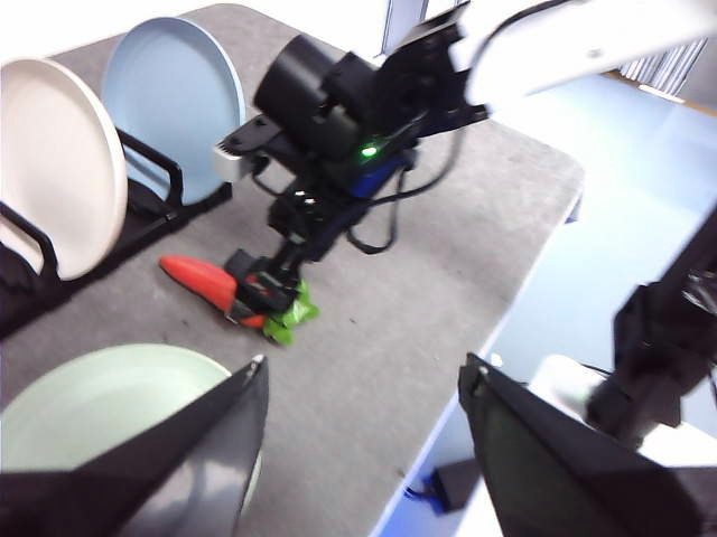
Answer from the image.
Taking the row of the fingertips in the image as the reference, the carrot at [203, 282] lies above it.
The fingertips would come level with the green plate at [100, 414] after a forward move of 23.3 cm.
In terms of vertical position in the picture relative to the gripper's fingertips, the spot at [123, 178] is further up.
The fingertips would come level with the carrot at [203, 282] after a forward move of 34.9 cm.
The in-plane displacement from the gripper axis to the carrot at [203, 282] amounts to 16.0 cm to the left and 11.5 cm down.
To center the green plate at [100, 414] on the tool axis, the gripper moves 21.6 cm to the left and 18.4 cm down.
